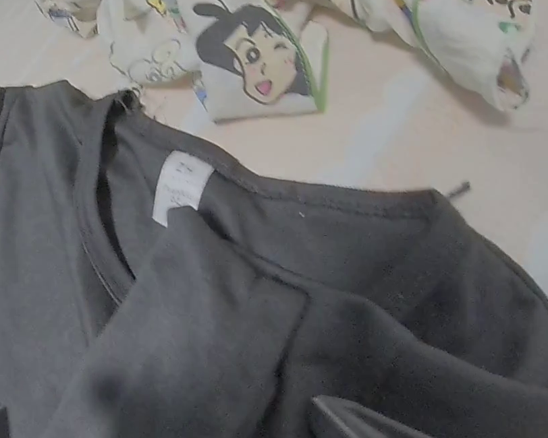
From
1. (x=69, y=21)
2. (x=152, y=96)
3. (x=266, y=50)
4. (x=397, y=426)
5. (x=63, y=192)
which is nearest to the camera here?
(x=397, y=426)

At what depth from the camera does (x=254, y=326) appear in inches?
4.39

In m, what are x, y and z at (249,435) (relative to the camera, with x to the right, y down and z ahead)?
(-0.004, 0.066, 0.099)

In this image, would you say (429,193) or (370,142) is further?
(370,142)

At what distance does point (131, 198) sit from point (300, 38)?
0.375 ft

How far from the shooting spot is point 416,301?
0.105 metres

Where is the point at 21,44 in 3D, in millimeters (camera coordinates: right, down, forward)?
(-265, -205, 295)

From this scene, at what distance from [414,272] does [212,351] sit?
0.067 metres

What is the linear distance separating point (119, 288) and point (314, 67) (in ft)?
0.440

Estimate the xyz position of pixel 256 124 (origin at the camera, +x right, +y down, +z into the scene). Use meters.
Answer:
(-0.007, -0.043, 0.161)

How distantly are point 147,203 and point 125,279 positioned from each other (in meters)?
0.036

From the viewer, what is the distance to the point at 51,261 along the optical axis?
154 mm

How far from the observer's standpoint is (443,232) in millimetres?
111

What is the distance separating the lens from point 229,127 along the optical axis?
6.44 inches

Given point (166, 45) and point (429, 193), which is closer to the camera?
point (429, 193)

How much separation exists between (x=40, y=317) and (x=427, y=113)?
0.198m

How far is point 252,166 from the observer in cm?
15.3

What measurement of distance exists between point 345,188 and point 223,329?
0.066 meters

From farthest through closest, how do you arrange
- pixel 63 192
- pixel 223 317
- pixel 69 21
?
pixel 69 21
pixel 63 192
pixel 223 317

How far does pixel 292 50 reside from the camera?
136 mm

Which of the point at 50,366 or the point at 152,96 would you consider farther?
the point at 152,96

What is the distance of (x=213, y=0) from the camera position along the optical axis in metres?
0.128

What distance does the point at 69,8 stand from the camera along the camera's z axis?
205mm
